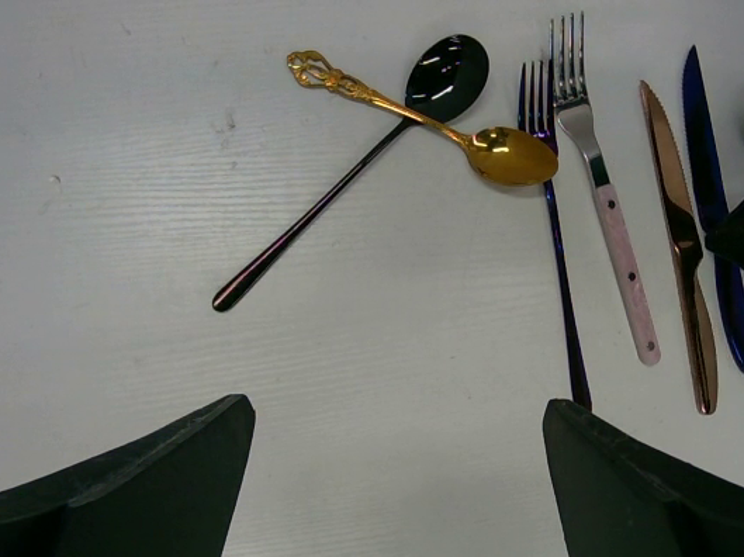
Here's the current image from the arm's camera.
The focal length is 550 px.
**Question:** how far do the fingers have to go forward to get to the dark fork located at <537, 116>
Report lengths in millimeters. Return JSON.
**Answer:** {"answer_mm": 233}

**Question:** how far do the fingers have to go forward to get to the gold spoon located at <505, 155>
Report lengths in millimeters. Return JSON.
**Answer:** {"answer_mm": 201}

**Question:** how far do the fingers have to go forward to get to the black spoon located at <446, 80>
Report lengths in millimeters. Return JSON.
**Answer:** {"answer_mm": 225}

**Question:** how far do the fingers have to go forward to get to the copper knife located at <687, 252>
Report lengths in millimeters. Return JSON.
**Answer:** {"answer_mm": 188}

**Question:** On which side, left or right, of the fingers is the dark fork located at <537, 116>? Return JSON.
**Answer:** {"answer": "right"}

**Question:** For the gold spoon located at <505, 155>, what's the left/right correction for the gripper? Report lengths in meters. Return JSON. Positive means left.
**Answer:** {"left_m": -0.054}

